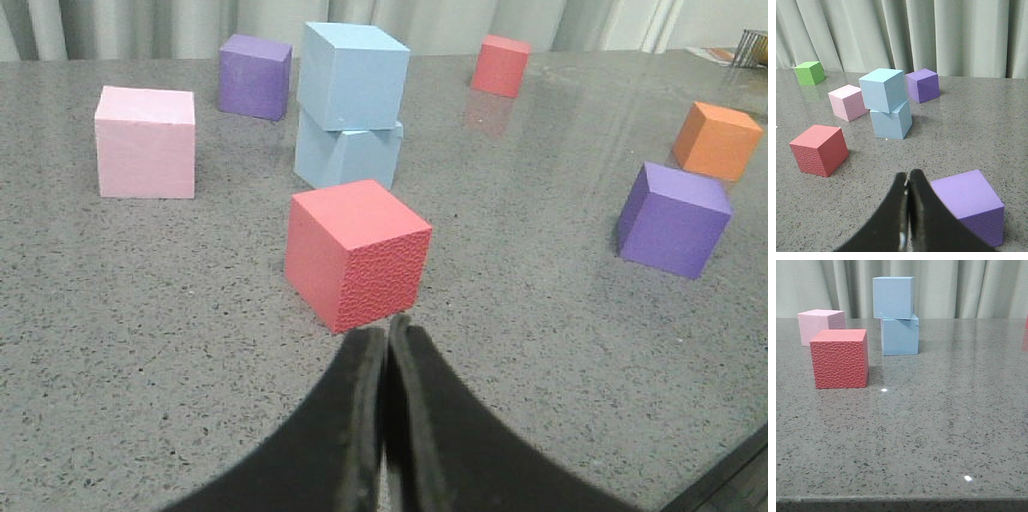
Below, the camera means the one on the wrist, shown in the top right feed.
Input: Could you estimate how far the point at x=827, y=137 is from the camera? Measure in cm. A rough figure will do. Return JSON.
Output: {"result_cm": 43}
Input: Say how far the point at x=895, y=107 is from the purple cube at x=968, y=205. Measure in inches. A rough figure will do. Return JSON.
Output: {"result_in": 10}
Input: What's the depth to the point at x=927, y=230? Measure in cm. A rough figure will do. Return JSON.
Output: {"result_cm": 7}
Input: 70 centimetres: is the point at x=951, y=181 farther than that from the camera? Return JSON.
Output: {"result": false}
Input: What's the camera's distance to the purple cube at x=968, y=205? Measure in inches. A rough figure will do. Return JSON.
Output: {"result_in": 11}
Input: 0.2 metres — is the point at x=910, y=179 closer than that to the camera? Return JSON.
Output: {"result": true}
